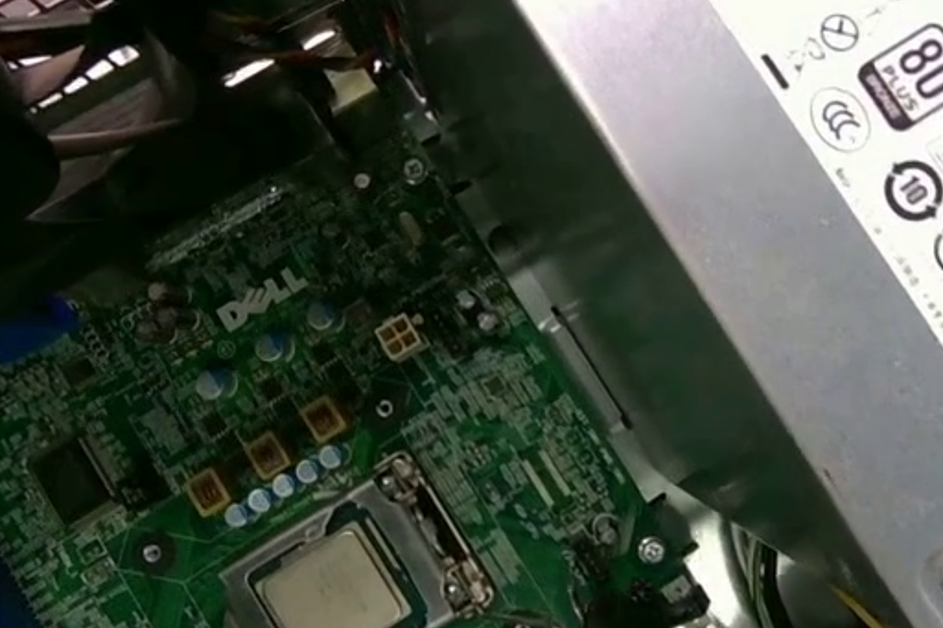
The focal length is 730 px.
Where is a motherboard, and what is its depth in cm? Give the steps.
Location: (304, 461)
Edge pixels: (44, 627), (543, 341)
Span in pixels = sqrt((543 - 44)**2 + (627 - 341)**2) = 575 px
Physical span ~ 15.9 cm
Depth = focal length * physical span / span in pixels = 730 * 15.9 / 575 = 20.2 cm
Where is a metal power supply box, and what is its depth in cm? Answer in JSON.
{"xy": [820, 129], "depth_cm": 7.9}
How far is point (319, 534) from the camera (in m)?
0.20
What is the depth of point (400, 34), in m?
0.16
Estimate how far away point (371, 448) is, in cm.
21.0
